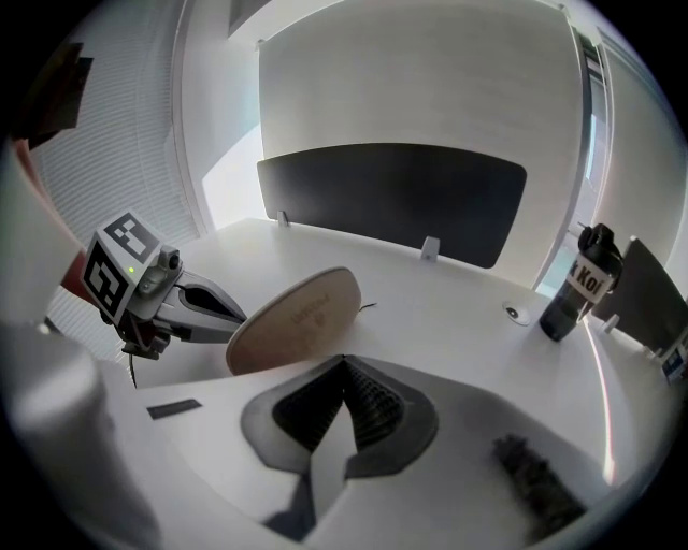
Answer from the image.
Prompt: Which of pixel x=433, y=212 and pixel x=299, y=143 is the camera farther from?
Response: pixel x=299, y=143

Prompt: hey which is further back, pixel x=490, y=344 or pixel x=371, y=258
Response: pixel x=371, y=258

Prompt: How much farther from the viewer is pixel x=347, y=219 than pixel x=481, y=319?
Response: around 21.7cm

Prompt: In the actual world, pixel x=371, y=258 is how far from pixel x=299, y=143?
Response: around 59.7cm

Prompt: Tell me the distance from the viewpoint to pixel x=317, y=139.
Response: around 51.9cm

